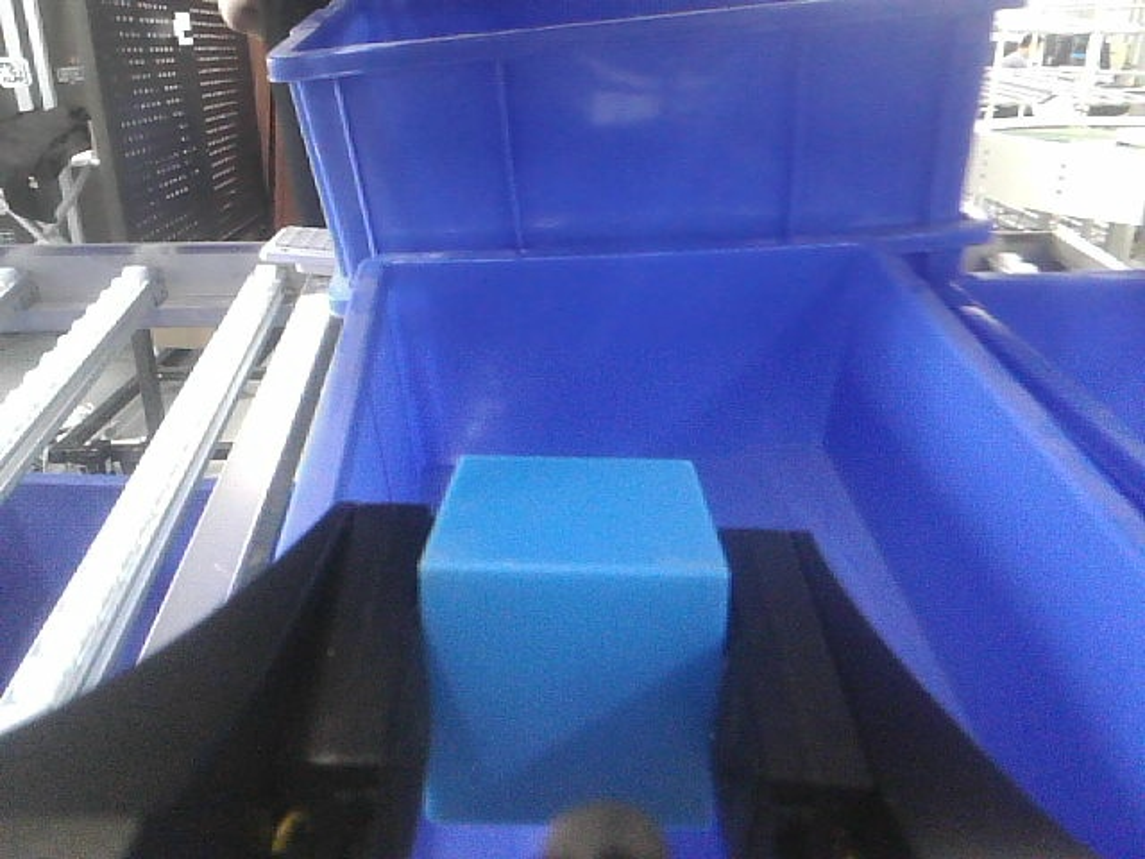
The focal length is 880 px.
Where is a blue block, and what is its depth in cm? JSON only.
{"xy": [575, 573], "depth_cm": 10.0}
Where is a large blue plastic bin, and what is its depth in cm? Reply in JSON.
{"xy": [471, 124], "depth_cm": 56.3}
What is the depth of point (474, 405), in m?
0.638
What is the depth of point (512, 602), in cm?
10.1
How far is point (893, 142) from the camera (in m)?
0.588
